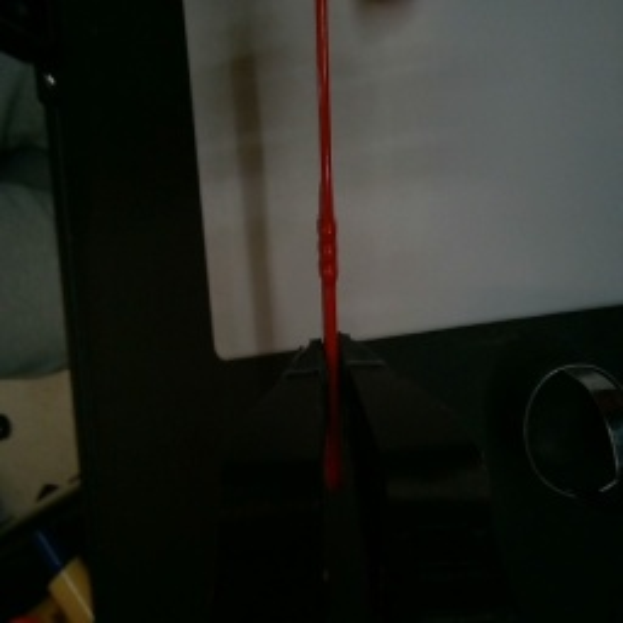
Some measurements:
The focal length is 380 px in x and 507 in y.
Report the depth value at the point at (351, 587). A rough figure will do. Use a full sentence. From where the picture was taken, the point at (351, 587) is about 10 inches away.
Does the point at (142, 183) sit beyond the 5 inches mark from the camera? Yes
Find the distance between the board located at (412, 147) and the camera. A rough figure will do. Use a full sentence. Along the camera's viewing axis, the board located at (412, 147) is 10 inches out.
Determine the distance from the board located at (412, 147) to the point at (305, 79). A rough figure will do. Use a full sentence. From the board located at (412, 147) to the point at (305, 79) it is 3 inches.
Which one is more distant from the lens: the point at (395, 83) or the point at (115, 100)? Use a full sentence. Comparing the point at (115, 100) and the point at (395, 83), the more distant object is the point at (115, 100).
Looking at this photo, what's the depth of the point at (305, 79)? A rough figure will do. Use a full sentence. Relative to the camera, the point at (305, 79) sits at a depth of 10 inches.
